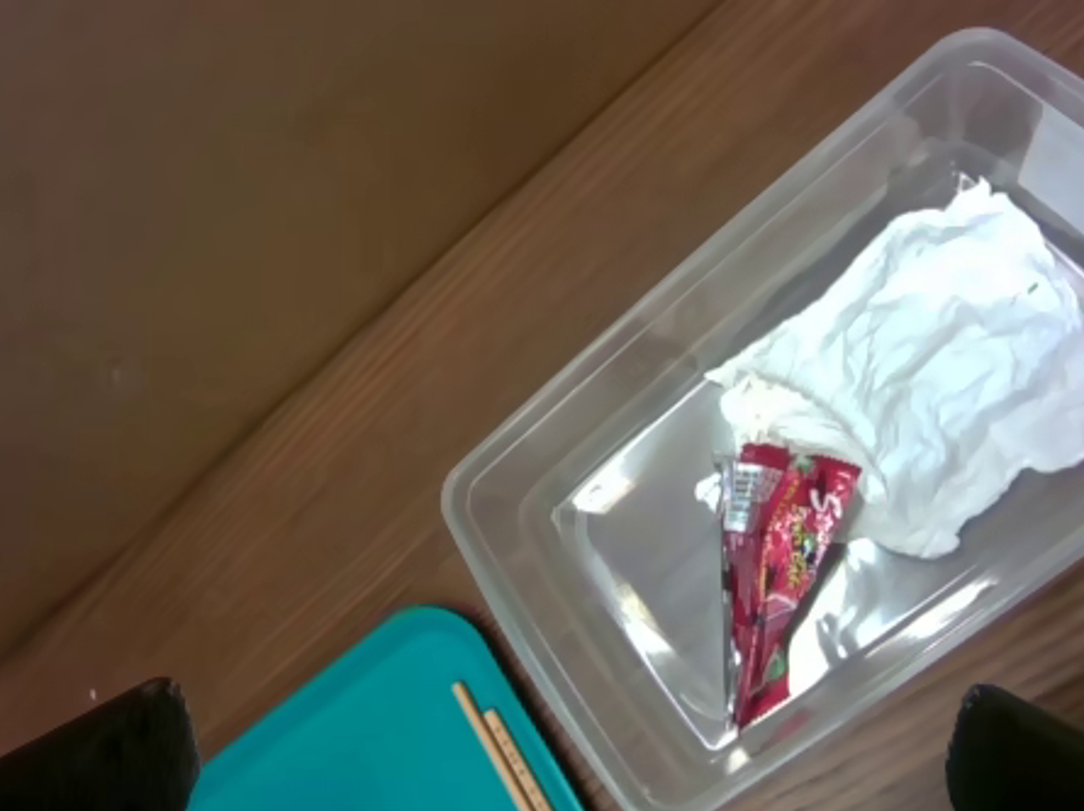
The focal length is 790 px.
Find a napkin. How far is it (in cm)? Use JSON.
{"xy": [953, 393], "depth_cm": 36.7}
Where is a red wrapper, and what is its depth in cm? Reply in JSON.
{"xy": [775, 566], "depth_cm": 36.0}
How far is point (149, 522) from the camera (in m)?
0.595
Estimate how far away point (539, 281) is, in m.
0.504
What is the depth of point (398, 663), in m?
0.488
